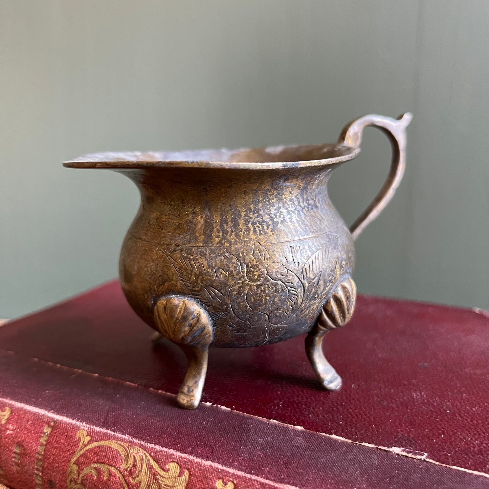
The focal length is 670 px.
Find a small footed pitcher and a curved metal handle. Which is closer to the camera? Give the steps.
Small footed pitcher: at (245, 245), depth ≈ 15.9 cm
Curved metal handle: at (395, 164), depth ≈ 19.5 cm
Compare the depths: 15.9 < 19.5
Closer to the camera: small footed pitcher
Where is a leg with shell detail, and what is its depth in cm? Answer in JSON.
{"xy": [189, 339], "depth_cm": 16.4}
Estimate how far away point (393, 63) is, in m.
0.240
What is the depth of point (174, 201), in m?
0.165
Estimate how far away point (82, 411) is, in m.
0.170
